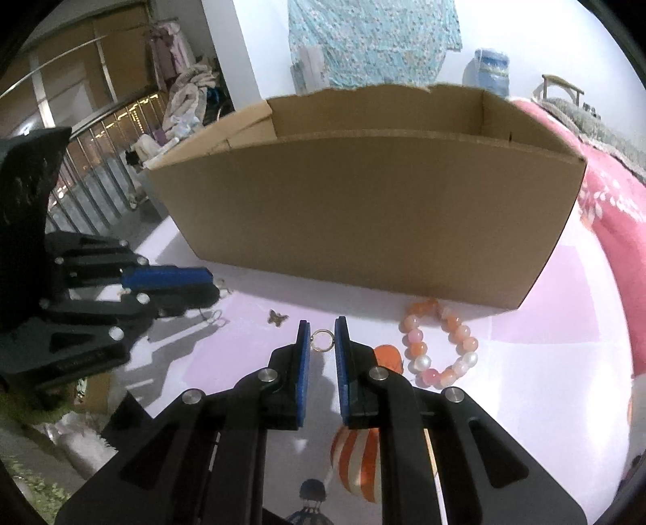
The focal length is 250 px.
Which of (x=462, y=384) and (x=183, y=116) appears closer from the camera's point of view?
(x=462, y=384)

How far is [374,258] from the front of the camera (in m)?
0.150

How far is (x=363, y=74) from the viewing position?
1.484 m

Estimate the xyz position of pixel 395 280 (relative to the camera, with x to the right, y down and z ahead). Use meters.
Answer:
(0.049, 0.008, 0.159)

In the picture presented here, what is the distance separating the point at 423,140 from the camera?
0.085 meters

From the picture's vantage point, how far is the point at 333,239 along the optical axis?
150 millimetres

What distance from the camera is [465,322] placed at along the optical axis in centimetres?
14.2

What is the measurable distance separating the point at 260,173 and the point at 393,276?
102mm

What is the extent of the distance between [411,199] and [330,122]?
24.5 centimetres

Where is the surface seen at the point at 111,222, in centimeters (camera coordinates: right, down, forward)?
(-209.8, -46.1, 182.0)

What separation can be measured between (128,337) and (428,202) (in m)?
0.153

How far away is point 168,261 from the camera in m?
0.257

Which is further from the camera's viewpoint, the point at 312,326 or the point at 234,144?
the point at 234,144

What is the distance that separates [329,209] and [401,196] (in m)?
0.040

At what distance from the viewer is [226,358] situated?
161mm

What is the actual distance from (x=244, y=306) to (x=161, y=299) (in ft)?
0.263

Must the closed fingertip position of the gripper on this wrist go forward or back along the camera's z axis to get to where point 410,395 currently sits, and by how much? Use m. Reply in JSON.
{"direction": "back", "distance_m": 0.061}

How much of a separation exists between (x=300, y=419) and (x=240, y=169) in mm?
127

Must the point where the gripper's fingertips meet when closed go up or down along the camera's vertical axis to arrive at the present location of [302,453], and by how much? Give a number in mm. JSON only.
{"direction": "down", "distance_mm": 66}

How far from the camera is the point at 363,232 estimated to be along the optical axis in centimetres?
13.7

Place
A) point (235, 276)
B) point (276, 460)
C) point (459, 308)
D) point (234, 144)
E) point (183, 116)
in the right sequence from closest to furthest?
point (276, 460)
point (459, 308)
point (235, 276)
point (234, 144)
point (183, 116)

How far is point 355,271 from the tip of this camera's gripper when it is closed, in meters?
0.056

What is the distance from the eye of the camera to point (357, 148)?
9.8 centimetres

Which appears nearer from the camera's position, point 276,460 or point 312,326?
point 276,460

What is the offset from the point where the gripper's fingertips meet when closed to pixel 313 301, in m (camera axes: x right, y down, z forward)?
(-0.006, -0.012, 0.051)

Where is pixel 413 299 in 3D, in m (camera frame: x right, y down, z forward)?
(0.064, 0.022, 0.163)

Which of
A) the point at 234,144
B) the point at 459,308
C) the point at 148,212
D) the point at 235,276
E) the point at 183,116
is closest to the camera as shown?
the point at 459,308
